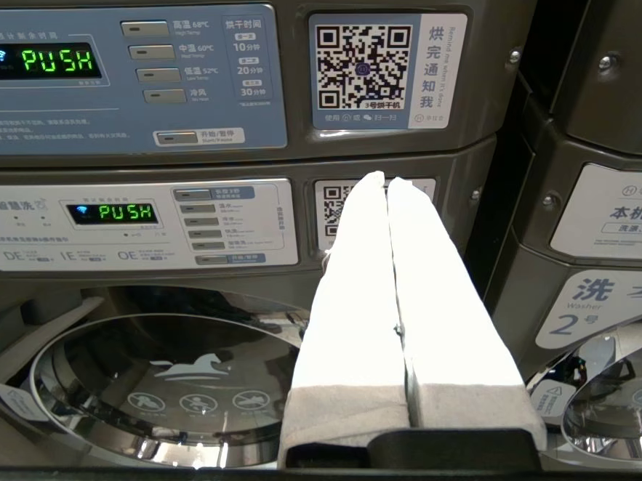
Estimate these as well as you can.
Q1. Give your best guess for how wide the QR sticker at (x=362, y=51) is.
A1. Just about 61 mm.

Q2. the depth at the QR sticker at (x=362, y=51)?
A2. Maybe 308 mm.

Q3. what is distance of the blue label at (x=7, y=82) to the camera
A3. I'd estimate 307 mm.

